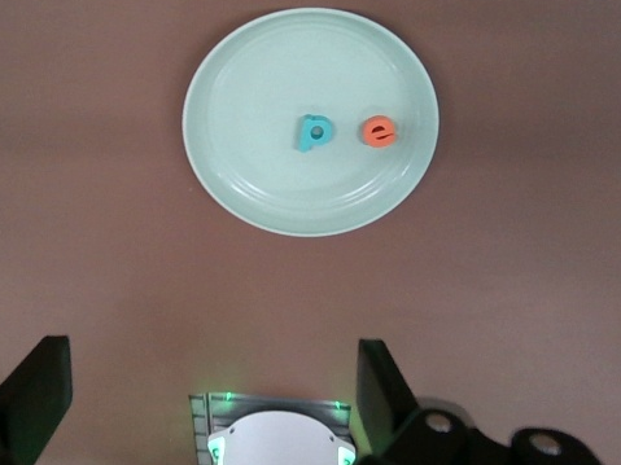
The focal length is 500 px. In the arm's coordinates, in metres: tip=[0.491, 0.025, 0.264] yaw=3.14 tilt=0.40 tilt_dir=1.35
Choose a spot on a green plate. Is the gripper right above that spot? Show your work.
Green plate: pixel (293, 64)
Spot straight below the gripper: (264, 80)
Gap right in the image: about 0.022 m
Gap up in the image: about 0.014 m
Image right, in the arm's axes = (cos(yaw), sin(yaw)) = (cos(3.14), sin(3.14)) = (-1.000, 0.002)
Image up, in the arm's axes = (-sin(yaw), cos(yaw)) = (-0.002, -1.000)
Move = gap right * image right + gap up * image up = 0.022 * (-1.000, 0.002) + 0.014 * (-0.002, -1.000) = (-0.022, -0.014) m
New position = tip + move = (0.491, 0.025) + (-0.022, -0.014) = (0.469, 0.011) m
Length of the move = sqrt((-0.022)^2 + (-0.014)^2) = 0.026 m
Lined up (within 0.02 m)? 0.026 >= 0.02, so no
